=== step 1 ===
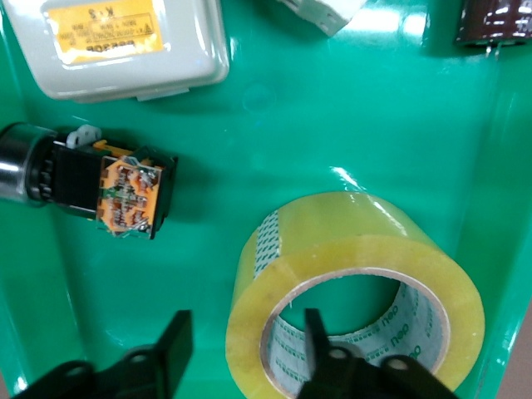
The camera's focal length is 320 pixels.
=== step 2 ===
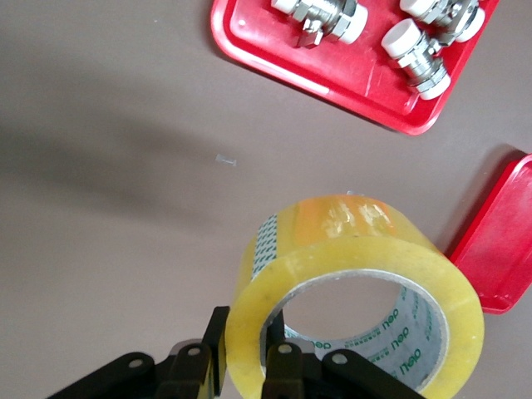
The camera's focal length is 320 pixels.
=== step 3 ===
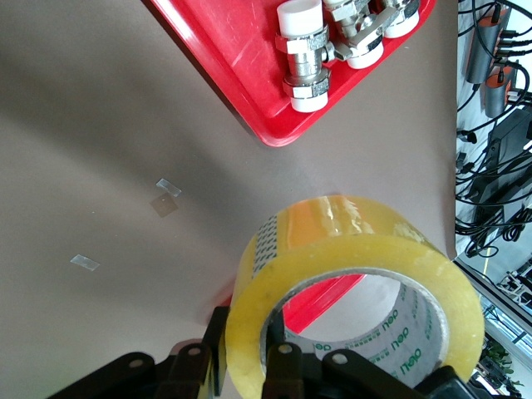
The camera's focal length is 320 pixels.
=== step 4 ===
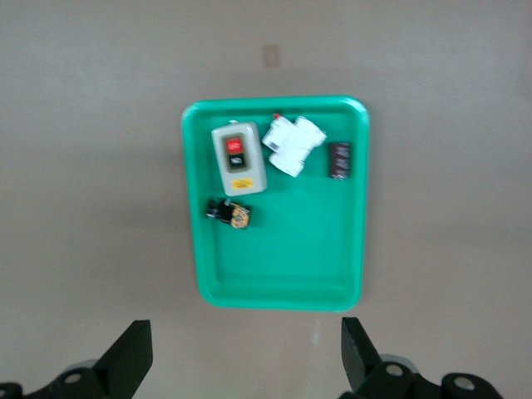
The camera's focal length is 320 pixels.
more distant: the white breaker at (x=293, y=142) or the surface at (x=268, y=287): surface at (x=268, y=287)
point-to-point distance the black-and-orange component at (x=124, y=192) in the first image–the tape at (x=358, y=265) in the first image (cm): 9.8
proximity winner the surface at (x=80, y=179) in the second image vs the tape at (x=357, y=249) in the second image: tape at (x=357, y=249) in the second image
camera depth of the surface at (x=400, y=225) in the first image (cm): 13.5
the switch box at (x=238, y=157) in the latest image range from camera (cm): 44.2
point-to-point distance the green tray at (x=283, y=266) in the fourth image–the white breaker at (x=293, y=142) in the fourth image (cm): 21.1
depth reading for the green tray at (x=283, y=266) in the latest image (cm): 53.5
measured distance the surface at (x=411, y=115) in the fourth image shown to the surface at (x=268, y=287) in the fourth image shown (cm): 34.7
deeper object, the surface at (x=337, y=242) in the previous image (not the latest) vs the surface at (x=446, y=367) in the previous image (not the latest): surface at (x=446, y=367) in the previous image (not the latest)
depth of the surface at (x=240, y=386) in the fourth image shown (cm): 61.8
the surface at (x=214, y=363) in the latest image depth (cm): 61.0
